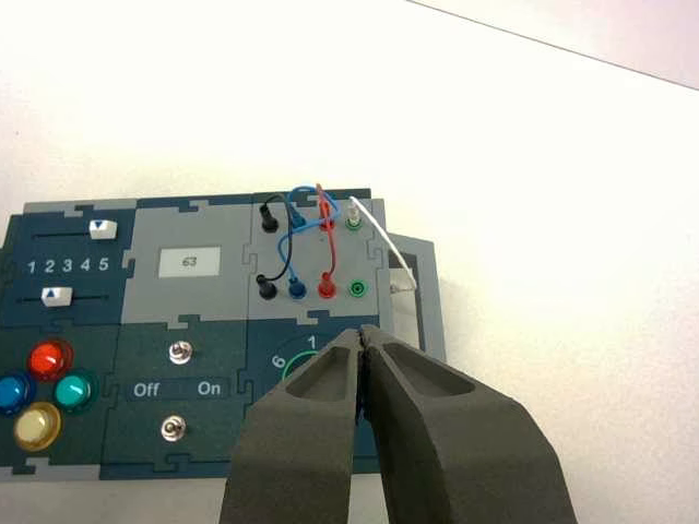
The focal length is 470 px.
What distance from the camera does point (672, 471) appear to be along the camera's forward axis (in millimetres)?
392

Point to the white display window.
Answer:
(190,262)

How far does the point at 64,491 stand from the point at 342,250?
0.313m

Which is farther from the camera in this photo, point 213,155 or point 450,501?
point 213,155

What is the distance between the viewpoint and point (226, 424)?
0.328 metres

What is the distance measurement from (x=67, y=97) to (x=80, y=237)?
0.862ft

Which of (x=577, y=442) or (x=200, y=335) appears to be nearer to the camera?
(x=200, y=335)

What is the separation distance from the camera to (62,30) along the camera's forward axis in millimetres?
576

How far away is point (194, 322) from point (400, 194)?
0.248m

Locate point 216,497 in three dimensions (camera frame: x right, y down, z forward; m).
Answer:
(-0.109, 0.193, 0.376)

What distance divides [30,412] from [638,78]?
0.680 meters

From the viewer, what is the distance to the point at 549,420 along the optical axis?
1.334ft

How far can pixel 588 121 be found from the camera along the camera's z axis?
0.519 meters

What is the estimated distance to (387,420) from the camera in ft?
0.358

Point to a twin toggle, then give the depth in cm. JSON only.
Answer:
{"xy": [172, 427], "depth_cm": 32.5}

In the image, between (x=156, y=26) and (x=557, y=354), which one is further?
(x=156, y=26)

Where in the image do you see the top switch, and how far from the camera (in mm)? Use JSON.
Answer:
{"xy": [180, 353], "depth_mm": 344}

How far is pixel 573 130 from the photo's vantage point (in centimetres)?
51.4

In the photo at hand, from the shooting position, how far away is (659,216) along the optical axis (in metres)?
0.477

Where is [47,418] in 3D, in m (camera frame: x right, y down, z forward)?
(-0.216, 0.112, 0.322)
